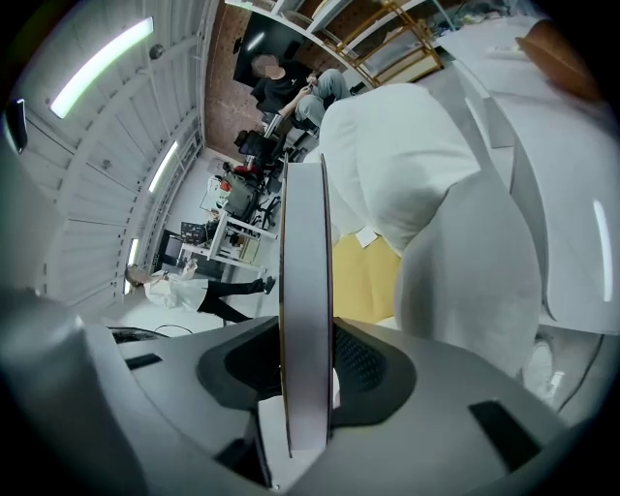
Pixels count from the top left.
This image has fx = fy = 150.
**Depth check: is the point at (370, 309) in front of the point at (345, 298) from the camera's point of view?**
Yes.

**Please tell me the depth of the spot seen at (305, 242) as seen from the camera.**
Roughly 3.6 in.

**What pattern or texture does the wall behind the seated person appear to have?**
A reddish-brown brick pattern

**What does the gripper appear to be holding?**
It appears to be holding a thick, flat, white-edged object that looks like a book seen edge-on.

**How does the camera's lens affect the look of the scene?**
It gives a wide fisheye view that bends straight lines and leaves the corners dark.

